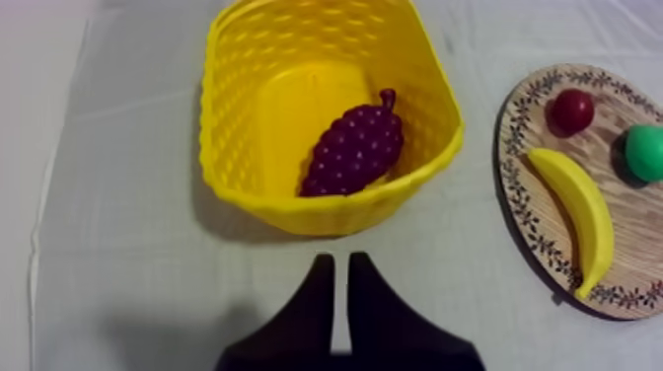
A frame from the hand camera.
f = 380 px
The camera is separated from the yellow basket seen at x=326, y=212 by 0.248 meters.
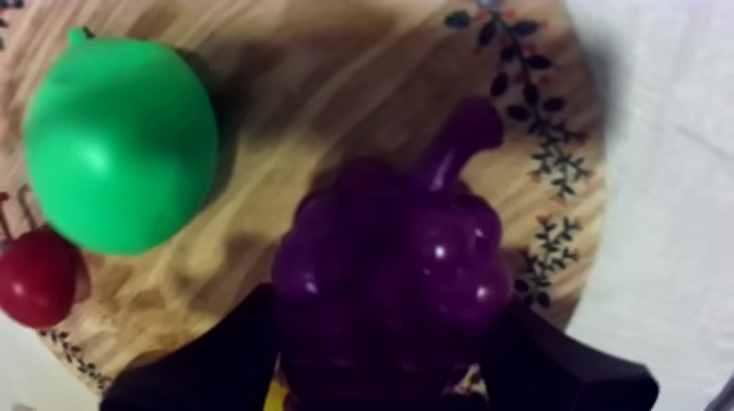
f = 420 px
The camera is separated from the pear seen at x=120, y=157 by 0.095 meters.
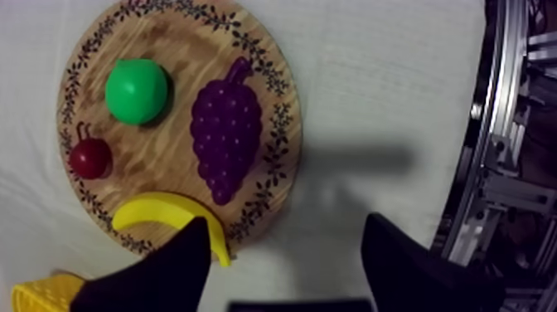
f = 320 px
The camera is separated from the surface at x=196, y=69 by 0.325 meters.
